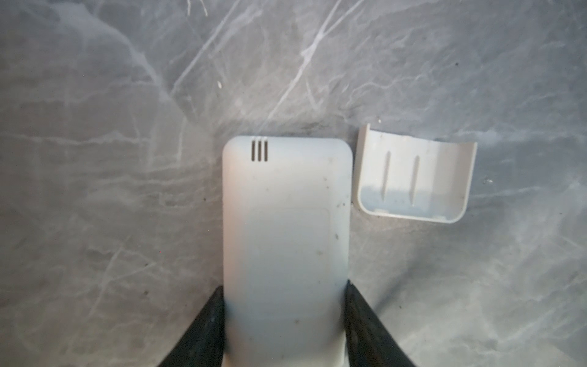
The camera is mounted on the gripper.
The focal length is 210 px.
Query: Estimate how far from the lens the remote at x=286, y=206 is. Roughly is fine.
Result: about 8 cm
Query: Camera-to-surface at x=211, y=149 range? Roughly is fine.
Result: about 9 cm
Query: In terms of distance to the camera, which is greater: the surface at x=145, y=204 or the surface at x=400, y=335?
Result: the surface at x=400, y=335
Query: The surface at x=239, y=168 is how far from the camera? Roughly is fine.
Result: about 8 cm
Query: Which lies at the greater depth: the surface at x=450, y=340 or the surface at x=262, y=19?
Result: the surface at x=450, y=340
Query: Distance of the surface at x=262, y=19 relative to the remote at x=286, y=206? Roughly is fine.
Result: about 8 cm
